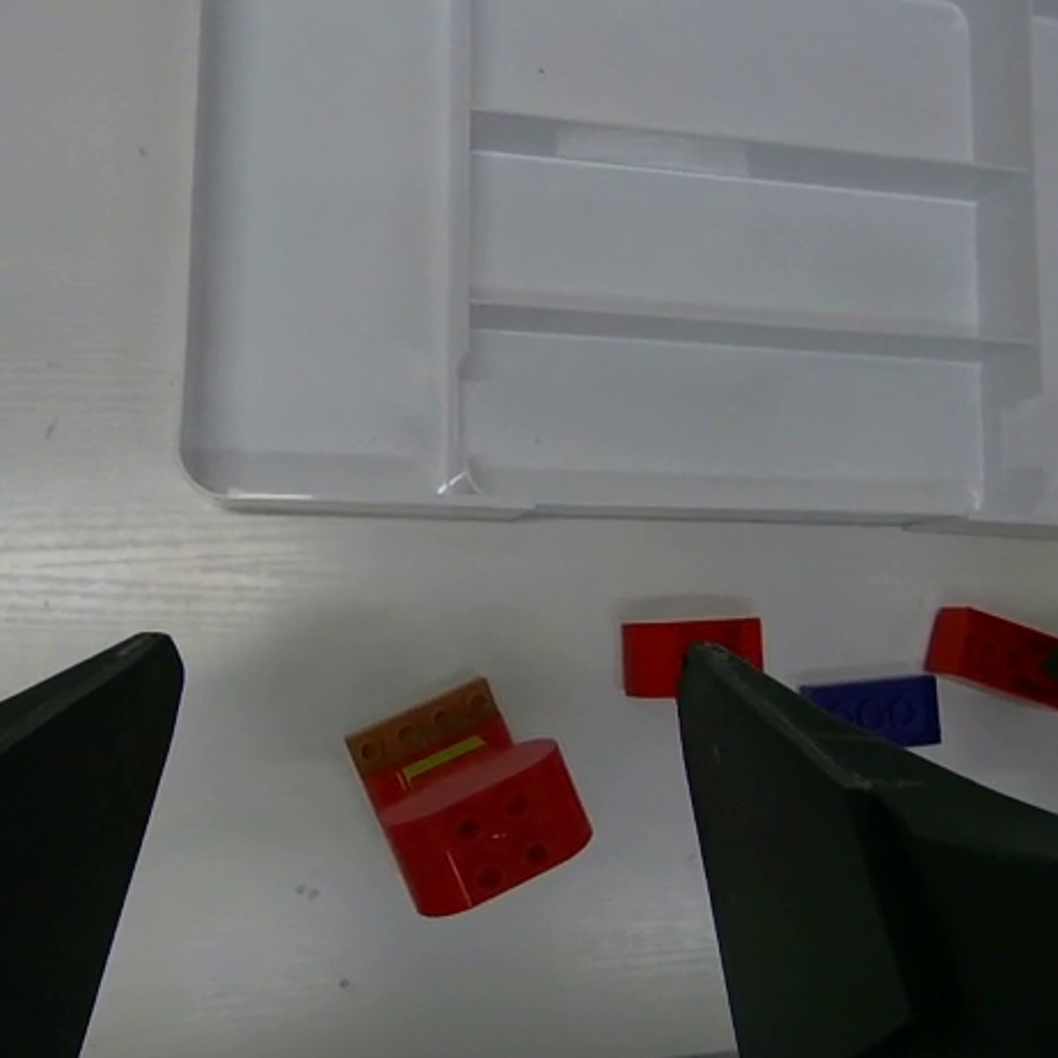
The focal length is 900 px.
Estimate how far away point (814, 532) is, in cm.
41.3
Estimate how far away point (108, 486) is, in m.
0.36
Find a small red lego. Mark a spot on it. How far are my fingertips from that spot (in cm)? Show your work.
Where the fingertips would meet: at (416, 658), depth ≈ 14.9 cm
Small red lego: at (477, 807), depth ≈ 27.2 cm
Ahead = object depth - fingertip depth = 27.2 - 14.9 = 12.3 cm
Right of the fingertips ≈ 1.3 cm
Down from the fingertips ≈ 5.9 cm
Total distance = √(ahead² + right² + down²) = √(12.3² + 1.3² + 5.9²) = 13.7 cm
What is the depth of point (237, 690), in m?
0.36
